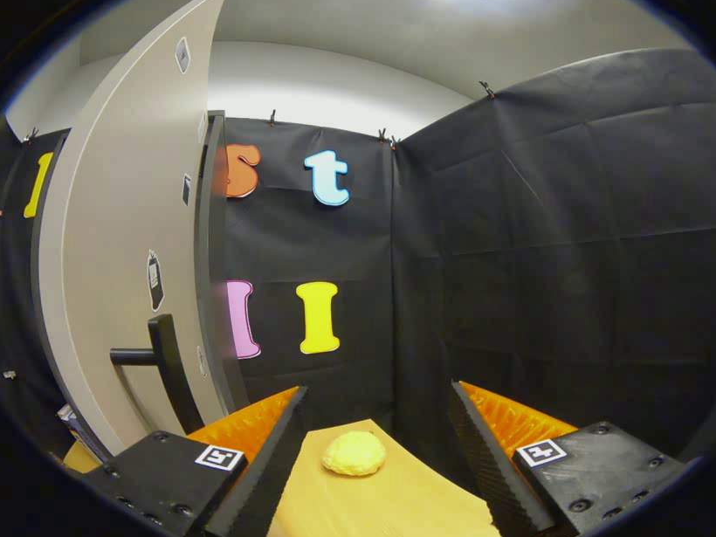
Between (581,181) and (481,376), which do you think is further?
(481,376)

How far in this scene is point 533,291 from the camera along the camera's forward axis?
654 millimetres

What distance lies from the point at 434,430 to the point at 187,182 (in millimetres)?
1315

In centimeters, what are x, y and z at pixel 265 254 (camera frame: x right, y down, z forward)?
(-35.3, -5.9, 102.9)

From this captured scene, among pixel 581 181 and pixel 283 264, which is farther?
pixel 283 264

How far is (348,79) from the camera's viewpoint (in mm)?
1334

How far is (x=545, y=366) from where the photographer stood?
1.960 feet

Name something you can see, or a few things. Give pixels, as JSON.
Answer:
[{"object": "door", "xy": [113, 290]}]

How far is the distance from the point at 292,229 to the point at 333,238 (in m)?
0.186

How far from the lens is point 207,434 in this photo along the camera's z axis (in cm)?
8.2

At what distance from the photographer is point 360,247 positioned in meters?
1.217

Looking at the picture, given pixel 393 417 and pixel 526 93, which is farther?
pixel 393 417

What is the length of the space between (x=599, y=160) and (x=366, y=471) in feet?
3.560

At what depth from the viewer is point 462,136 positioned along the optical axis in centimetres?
85.6

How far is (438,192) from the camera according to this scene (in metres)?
1.000

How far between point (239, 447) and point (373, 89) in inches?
74.09

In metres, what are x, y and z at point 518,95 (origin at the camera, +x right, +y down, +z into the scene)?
(0.493, -0.618, 0.610)

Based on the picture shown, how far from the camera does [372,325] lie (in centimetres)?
121.8
